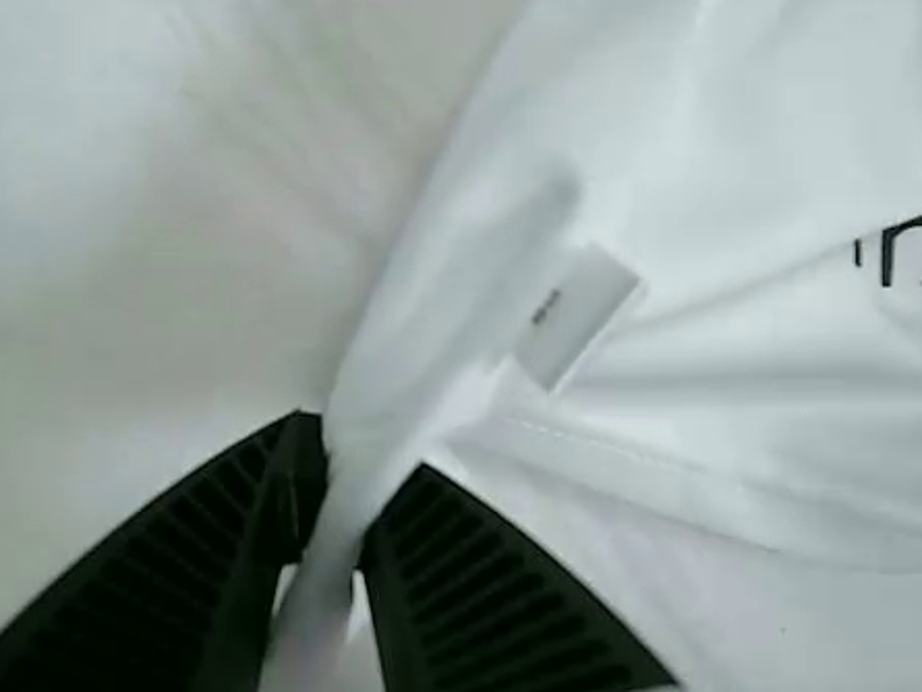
Prompt: If a pan meant to centre the white shirt at (713,88) went the wrong way, which edge of the view would the white shirt at (713,88) drift toward, left or right?
Response: Right.

Prompt: Relative to the white shirt at (713,88), is steering to the right a move toward or away from it?
Response: Toward.

